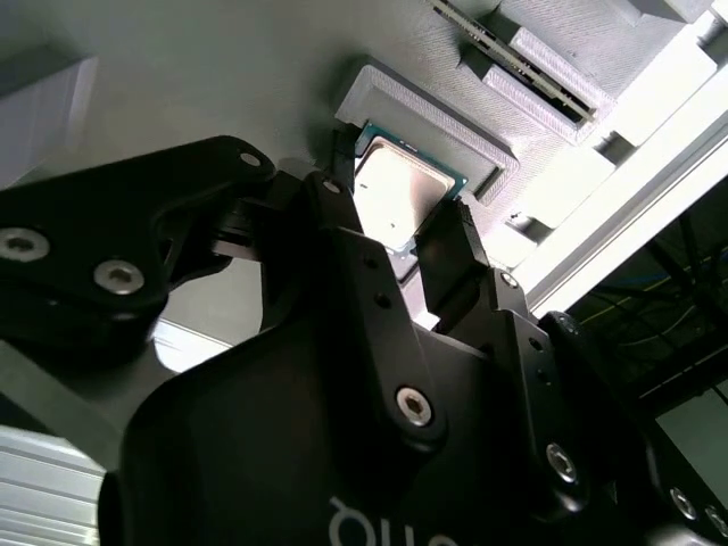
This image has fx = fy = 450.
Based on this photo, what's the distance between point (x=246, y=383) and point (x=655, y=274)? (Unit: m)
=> approximately 1.413 m
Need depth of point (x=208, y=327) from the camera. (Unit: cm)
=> approximately 20.0 cm
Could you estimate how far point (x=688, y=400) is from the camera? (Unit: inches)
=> approximately 42.3 in
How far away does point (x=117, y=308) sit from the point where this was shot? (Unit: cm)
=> approximately 6.3 cm
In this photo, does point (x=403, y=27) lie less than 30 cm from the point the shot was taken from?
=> yes
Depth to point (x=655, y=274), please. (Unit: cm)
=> approximately 121.9 cm
